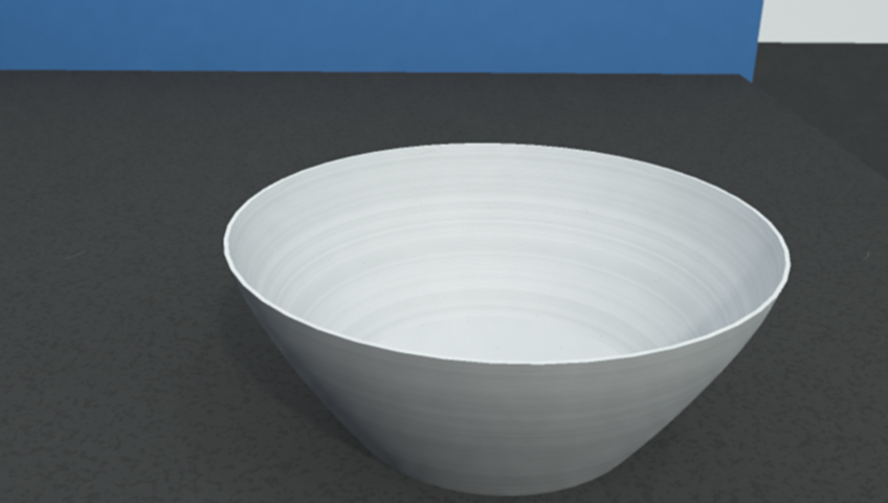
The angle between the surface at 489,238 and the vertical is 30°.
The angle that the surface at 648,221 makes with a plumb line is 27°.
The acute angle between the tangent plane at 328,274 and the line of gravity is 30°.
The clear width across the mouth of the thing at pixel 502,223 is 0.175 m.
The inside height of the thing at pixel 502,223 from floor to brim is 0.063 m.
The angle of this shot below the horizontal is 24°.
